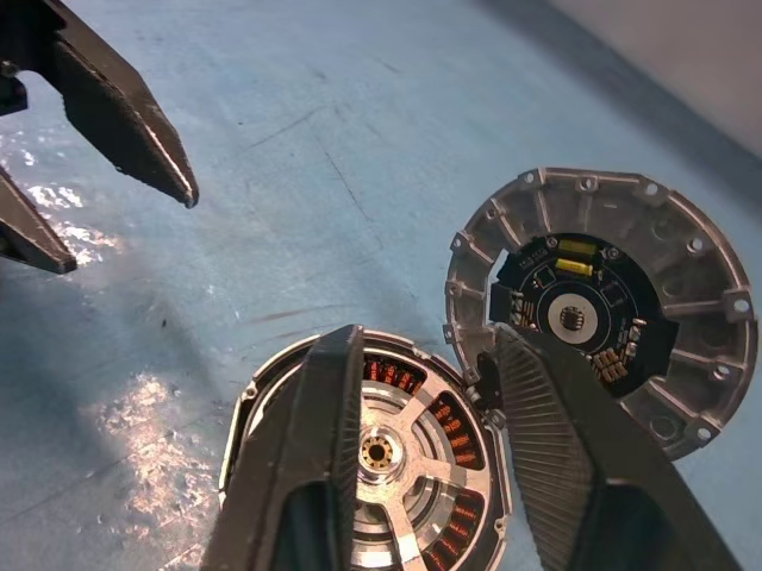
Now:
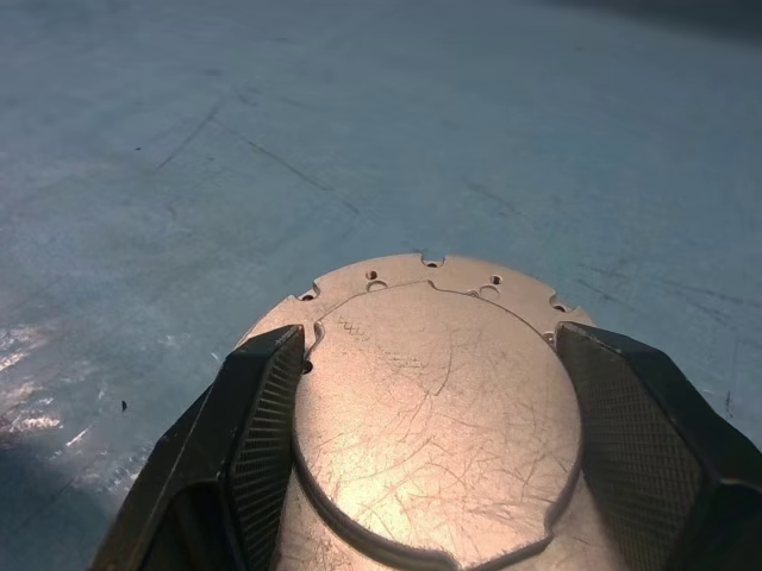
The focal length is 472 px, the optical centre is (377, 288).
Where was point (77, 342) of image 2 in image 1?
[147, 263]
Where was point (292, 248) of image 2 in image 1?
[322, 255]
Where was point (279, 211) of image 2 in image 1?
[325, 221]
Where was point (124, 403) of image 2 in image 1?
[164, 321]
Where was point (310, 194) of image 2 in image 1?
[353, 217]
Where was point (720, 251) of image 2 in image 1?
hidden
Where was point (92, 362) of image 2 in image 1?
[152, 282]
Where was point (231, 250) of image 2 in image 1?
[278, 238]
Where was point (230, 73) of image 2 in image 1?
[336, 82]
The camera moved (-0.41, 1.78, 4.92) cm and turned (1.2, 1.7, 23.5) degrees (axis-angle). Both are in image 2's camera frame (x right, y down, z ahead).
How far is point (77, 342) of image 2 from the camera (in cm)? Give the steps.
In image 1: (147, 263)
Lens distortion: small
Without the rotation = (147, 263) rotated by (-1.2, -1.7, -23.5) degrees = (141, 370)
Shift in x = 141 - 77 = 64 px
Pixels from centre = 141 - 377 = -236 px
Depth = (focal length * move right - pixels from centre * move ahead) / shift = (472 * (-0.41) - (-236) * 4.92) / 64 = (-193.52 - (-1161.12)) / 64 = 967.6 / 64 = 15.1 cm
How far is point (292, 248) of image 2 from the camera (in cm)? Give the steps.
In image 1: (322, 255)
Lens distortion: small
Without the rotation = (322, 255) rotated by (-1.2, -1.7, -23.5) degrees = (302, 292)
Shift in y = 292 - 248 = 44 px
Pixels from centre = 292 - 288 = 4 px
Depth = (focal length * move down - pixels from centre * move ahead) / shift = (472 * 1.78 - 4 * 4.92) / 44 = (840.16 - 19.68) / 44 = 820.48 / 44 = 18.6 cm
